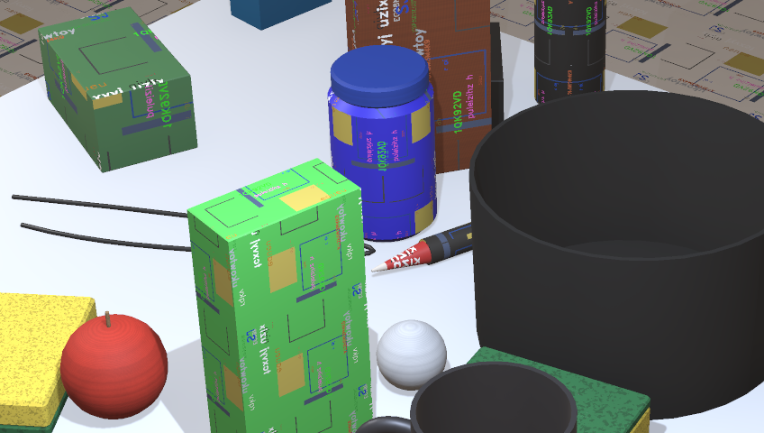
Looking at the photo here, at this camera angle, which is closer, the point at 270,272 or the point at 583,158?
the point at 270,272

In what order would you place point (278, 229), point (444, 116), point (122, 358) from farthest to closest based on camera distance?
point (444, 116), point (122, 358), point (278, 229)

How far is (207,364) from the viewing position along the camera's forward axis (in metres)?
1.110

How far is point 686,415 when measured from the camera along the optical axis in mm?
1187

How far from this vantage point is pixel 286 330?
108.4 cm

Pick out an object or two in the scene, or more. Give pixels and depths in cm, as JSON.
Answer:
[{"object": "jar", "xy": [386, 137], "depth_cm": 131.0}, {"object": "box", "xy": [118, 88], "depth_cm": 143.2}]

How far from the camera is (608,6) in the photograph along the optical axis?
3.287m

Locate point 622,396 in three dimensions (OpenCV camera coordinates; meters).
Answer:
(0.138, 0.103, 1.150)

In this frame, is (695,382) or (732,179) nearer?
(695,382)

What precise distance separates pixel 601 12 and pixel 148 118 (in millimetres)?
339

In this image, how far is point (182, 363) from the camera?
49.26 inches

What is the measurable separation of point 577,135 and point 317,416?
0.289 meters

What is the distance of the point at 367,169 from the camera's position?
1325mm

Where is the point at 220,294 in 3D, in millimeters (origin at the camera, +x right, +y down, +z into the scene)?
(-86, 41, 1063)

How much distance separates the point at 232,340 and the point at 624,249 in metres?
0.361

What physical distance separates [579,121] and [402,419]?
1.027ft

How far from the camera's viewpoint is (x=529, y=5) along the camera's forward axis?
129.98 inches

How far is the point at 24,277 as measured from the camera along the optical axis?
1.342 m
